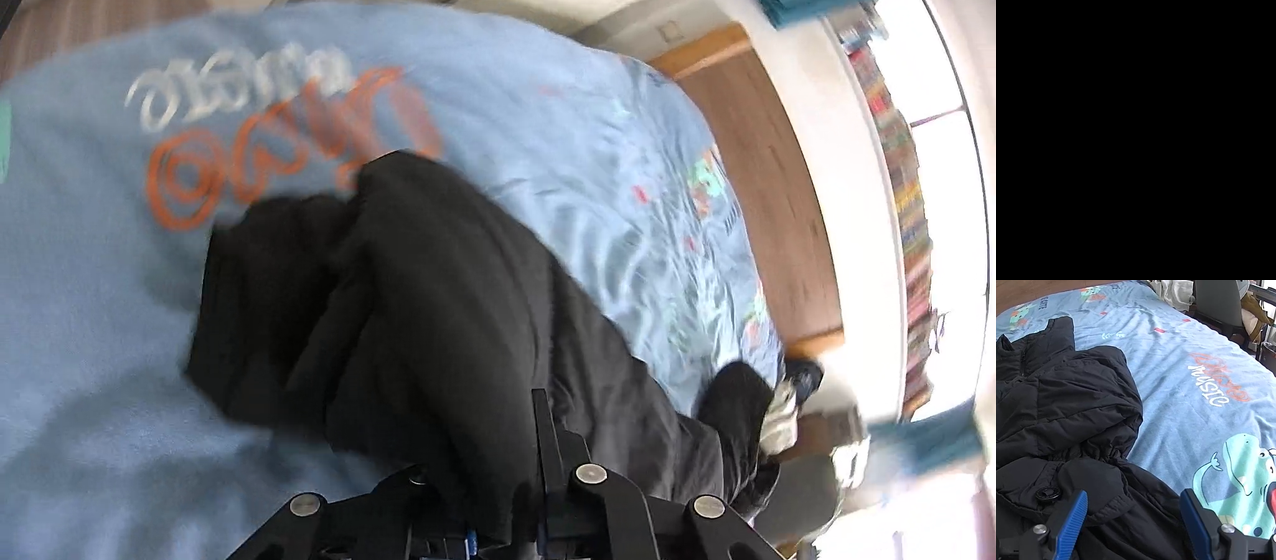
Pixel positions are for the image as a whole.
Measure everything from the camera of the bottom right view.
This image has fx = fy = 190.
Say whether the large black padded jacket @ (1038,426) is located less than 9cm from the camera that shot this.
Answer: No.
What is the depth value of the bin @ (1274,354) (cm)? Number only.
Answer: 112.5
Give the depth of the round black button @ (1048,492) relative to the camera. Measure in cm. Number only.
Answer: 16.5
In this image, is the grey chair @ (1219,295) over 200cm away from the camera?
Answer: No.
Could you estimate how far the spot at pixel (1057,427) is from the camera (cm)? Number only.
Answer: 22.7
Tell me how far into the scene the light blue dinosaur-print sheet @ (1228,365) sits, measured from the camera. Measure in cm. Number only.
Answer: 45.0
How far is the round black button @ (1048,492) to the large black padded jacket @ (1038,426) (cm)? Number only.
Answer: 10.0
